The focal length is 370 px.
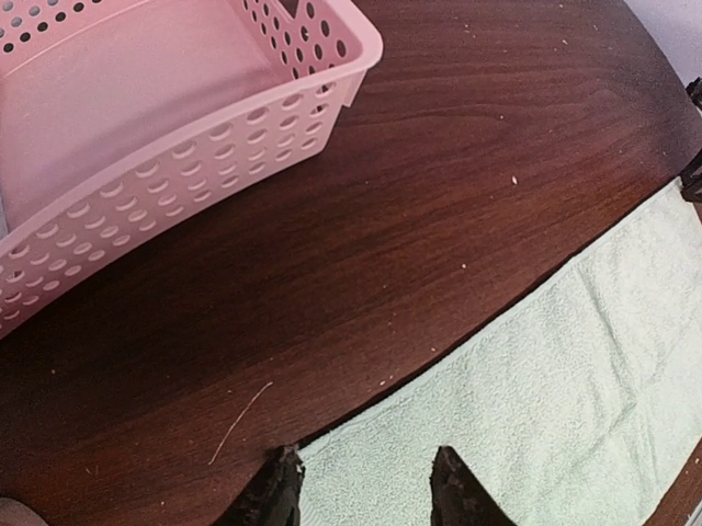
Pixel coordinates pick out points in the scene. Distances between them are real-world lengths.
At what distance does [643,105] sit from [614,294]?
273mm

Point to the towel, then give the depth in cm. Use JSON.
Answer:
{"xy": [548, 407], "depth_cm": 20.6}

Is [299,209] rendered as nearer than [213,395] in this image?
No

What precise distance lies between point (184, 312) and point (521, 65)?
0.32 meters

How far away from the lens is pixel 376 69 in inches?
8.97

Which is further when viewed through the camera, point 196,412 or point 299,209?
point 299,209

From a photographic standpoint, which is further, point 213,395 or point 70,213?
point 213,395

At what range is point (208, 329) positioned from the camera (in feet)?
0.57

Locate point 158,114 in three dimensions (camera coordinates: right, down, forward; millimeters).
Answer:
(-119, -95, 182)

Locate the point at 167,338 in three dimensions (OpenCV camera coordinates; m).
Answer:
(-0.097, 0.032, 0.166)

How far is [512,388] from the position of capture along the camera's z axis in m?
0.20

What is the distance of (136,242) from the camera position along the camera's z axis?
0.523 ft

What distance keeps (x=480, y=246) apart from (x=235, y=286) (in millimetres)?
145

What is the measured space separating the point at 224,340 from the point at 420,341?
0.10 metres

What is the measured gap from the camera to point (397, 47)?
0.779ft

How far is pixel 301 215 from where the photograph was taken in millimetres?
195

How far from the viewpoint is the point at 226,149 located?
0.446 ft

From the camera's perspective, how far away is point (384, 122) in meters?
0.22
